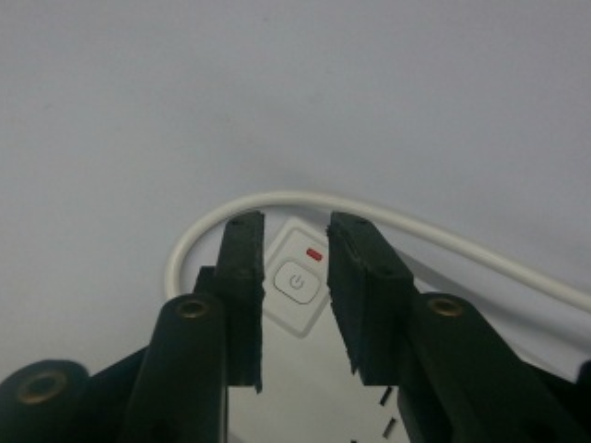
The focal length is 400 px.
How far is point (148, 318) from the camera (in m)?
0.19
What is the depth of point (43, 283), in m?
0.20
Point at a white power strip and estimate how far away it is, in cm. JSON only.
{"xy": [314, 405], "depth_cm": 14.9}
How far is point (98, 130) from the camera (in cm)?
22.2
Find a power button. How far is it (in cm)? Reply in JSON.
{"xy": [296, 281], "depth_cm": 16.1}
